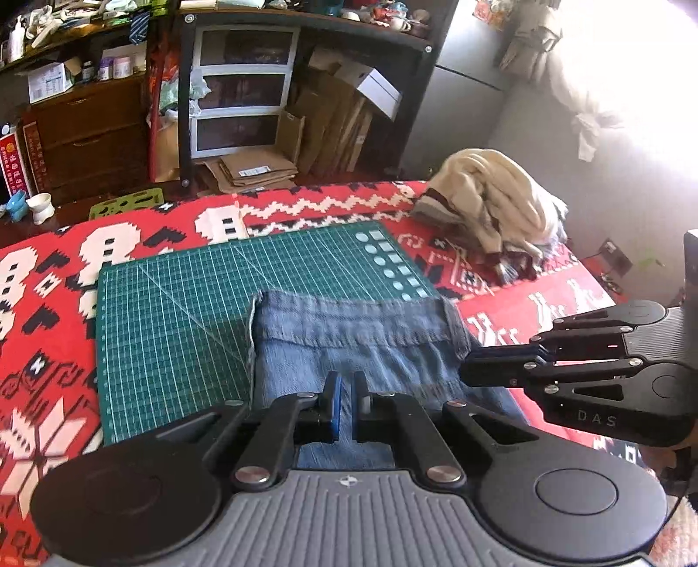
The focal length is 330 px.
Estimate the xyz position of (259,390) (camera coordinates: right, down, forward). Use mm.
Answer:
(-49, 47, 170)

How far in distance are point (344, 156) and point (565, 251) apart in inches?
44.27

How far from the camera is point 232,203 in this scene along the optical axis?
13.15 inches

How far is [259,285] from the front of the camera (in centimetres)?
26.5

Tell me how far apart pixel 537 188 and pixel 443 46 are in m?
1.107

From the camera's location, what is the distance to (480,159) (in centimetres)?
35.0

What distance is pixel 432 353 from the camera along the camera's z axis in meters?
0.225

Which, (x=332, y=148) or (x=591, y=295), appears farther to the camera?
(x=332, y=148)

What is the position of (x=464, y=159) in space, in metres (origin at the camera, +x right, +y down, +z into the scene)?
(0.143, -0.179, 0.357)

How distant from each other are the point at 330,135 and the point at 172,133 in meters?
0.650

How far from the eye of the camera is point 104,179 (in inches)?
38.05

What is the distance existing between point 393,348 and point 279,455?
166 millimetres

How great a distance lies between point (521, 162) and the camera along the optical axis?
4.339ft

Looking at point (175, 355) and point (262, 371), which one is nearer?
point (262, 371)

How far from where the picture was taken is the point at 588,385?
0.401 feet

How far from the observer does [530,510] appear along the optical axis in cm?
4.4

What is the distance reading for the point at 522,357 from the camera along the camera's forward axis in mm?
170

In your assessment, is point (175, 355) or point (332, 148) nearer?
point (175, 355)

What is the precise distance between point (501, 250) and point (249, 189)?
1051 mm

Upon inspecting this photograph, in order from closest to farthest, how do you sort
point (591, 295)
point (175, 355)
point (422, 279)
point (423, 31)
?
point (175, 355)
point (422, 279)
point (591, 295)
point (423, 31)

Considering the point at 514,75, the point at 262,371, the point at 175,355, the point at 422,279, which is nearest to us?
the point at 262,371

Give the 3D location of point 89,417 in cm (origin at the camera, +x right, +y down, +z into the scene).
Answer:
(-17.5, 7.6, 15.6)
